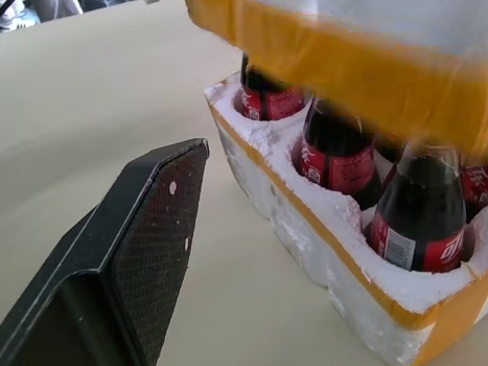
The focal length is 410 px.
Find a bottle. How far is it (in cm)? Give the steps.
Pixel: (417, 224)
Edge pixels: (379, 202), (465, 213)
Apparent size = sqrt((465 - 379)^2 + (213 - 202)^2) = 87 px
Actual size: about 4.4 cm
Depth = focal length * actual size / apparent size = 410 * 4.4 / 87 = 20.7 cm
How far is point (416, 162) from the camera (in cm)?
20.2
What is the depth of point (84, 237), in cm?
6.1
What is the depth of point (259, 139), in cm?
30.7
